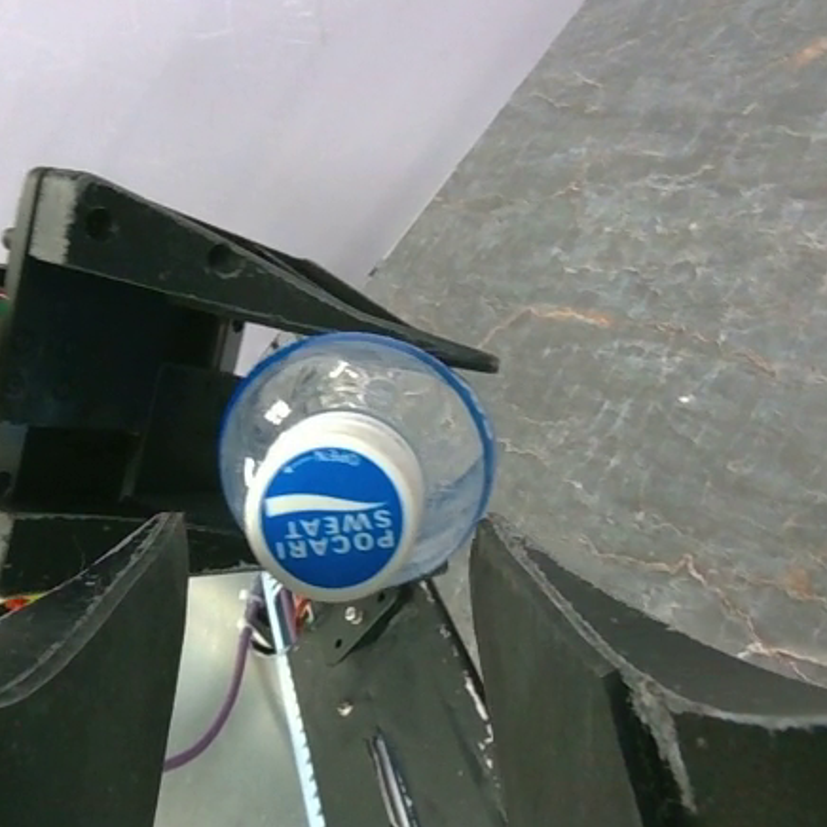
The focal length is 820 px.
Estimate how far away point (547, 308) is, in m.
0.488
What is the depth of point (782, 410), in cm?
33.1
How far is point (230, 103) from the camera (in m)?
0.688
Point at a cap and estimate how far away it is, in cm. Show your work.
Position in the image: (332, 509)
Edges: (296, 591), (376, 419)
Apparent size = √((376 - 296)² + (591 - 419)²) = 190 px
Actual size ≈ 3.3 cm
Distance from the camera = focal length · actual size / apparent size = 820 · 3.3 / 190 = 14.2 cm
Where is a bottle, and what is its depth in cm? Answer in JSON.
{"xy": [355, 437], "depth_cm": 14.0}
